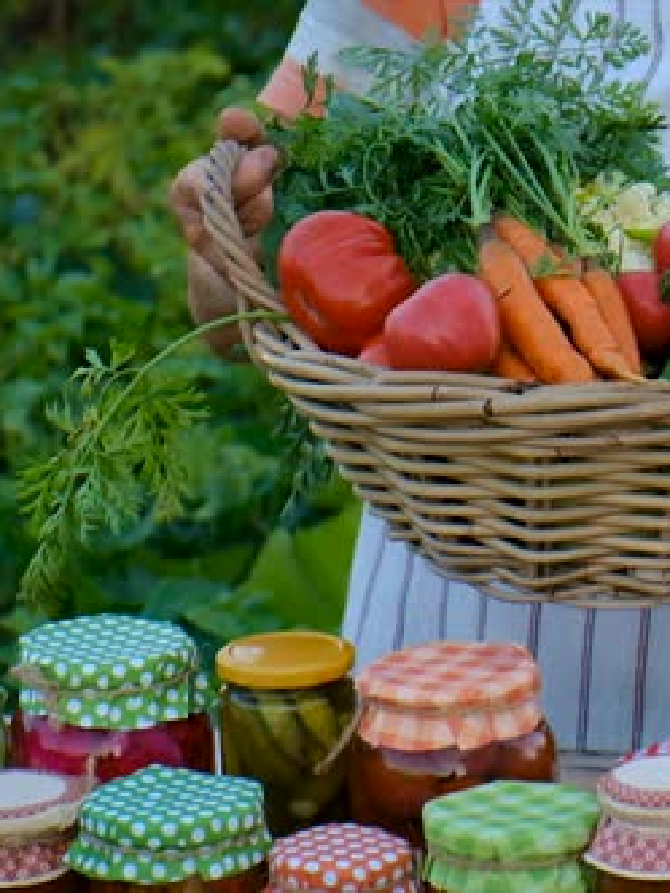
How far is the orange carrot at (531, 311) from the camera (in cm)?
207.8
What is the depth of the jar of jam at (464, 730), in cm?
193.9
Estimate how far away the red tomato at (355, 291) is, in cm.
208.0
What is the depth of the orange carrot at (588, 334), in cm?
207.2
